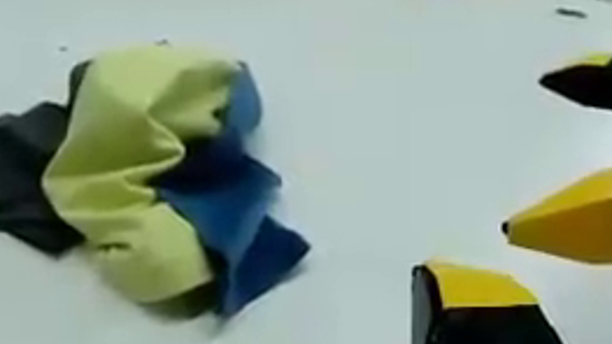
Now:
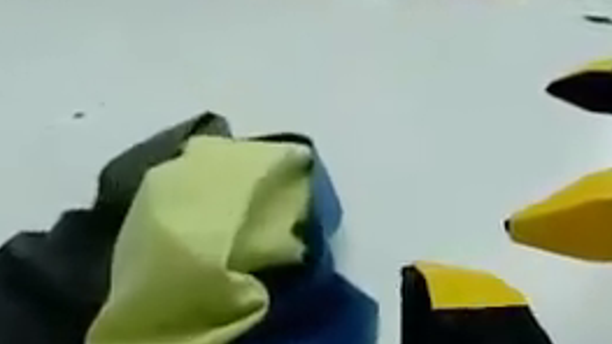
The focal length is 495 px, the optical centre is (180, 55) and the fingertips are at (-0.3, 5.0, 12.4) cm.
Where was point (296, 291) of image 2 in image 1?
[208, 153]
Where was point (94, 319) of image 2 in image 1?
[50, 161]
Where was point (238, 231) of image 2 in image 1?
[161, 96]
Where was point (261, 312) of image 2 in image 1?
[177, 159]
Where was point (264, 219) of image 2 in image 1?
[188, 101]
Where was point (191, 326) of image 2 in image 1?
[121, 164]
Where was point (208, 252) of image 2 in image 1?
[133, 102]
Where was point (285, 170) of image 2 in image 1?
[210, 71]
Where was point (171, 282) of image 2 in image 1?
[106, 129]
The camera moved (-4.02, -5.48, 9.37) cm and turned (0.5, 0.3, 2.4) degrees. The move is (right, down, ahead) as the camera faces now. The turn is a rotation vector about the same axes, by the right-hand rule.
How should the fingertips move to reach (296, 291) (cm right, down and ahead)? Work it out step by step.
In image 1: (208, 153)
Lens distortion: too large to triangulate
Depth ≈ 22.5 cm
Right of the camera ≈ 5.9 cm
Down from the camera ≈ 12.0 cm
From the fingertips = (right, down, depth) - fingertips = (5.9, 12.0, 22.5) - (-0.3, 5.0, 12.4) = (6.2, 7.0, 10.1) cm
Would the fingertips close on that exact spot? no
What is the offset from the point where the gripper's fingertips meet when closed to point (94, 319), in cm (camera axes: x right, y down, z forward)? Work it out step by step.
In image 1: (50, 161)
Lens distortion: too large to triangulate
Depth ≈ 22.3 cm
Right of the camera ≈ -4.4 cm
Down from the camera ≈ 13.4 cm
From the fingertips = (right, down, depth) - fingertips = (-4.4, 13.4, 22.3) - (-0.3, 5.0, 12.4) = (-4.1, 8.4, 9.9) cm
Would the fingertips close on that exact spot? no
